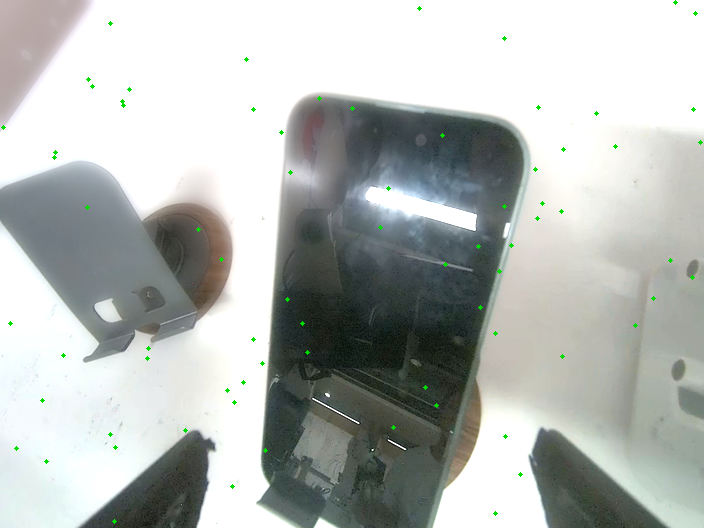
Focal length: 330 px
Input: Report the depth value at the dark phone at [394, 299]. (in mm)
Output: 101 millimeters.
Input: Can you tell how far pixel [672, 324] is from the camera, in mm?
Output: 170 millimeters.
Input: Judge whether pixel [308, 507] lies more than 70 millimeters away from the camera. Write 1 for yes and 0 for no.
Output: 1
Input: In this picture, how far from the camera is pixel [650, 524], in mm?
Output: 59 millimeters.
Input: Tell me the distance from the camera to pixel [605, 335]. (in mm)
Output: 177 millimeters.
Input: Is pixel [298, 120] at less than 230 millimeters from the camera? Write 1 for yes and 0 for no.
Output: 1
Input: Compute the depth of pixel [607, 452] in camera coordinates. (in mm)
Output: 163 millimeters.
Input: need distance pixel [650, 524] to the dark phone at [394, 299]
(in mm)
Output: 69 millimeters.
